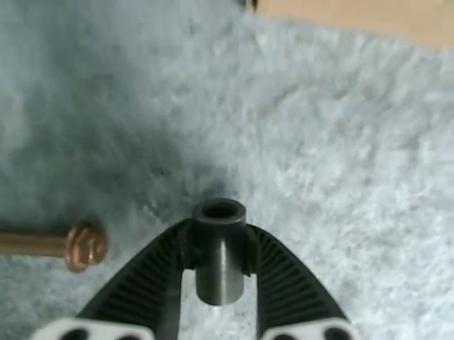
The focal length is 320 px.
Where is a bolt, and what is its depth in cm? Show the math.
Location: (50, 244)
Edges: (14, 254), (105, 245)
Apparent size = √((105 - 14)² + (254 - 245)²) = 91 px
Physical size ≈ 3.7 cm
Distance from the camera = focal length × physical size / apparent size = 320 × 3.7 / 91 = 13.0 cm
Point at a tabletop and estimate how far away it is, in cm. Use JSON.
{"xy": [340, 142], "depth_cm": 13.1}
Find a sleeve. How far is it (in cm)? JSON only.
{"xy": [220, 277], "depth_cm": 11.5}
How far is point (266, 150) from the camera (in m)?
0.13
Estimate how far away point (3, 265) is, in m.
0.14
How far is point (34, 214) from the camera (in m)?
0.13
